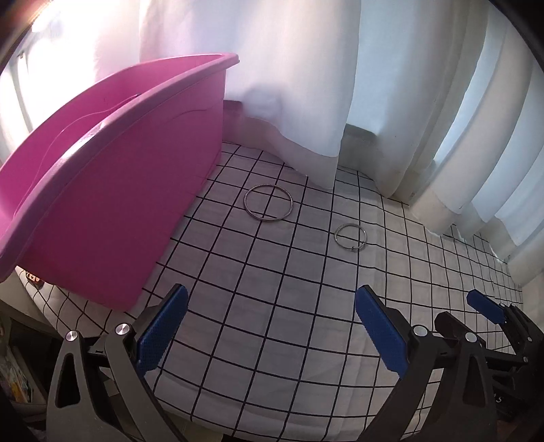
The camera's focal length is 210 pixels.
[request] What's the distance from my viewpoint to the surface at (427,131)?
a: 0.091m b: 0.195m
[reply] b
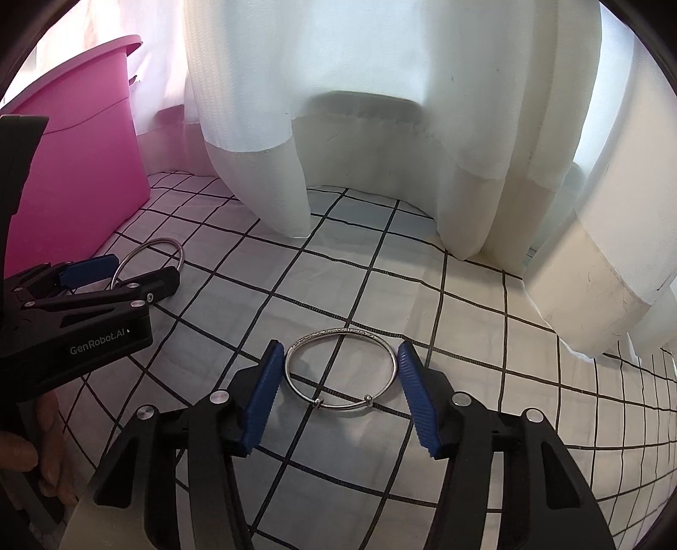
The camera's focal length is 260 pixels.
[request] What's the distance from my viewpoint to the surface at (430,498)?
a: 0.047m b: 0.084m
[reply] b
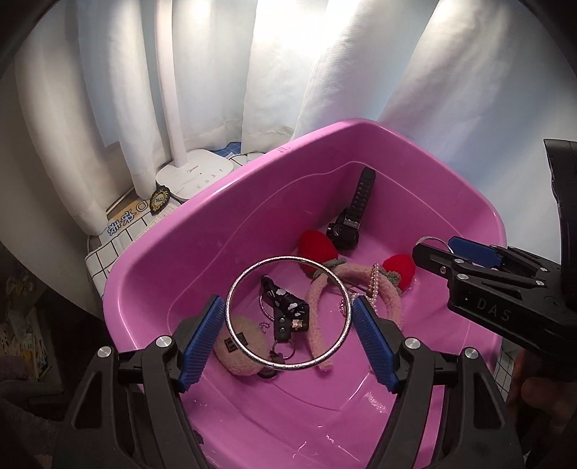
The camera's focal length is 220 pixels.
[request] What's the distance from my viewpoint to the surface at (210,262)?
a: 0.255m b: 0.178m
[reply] b
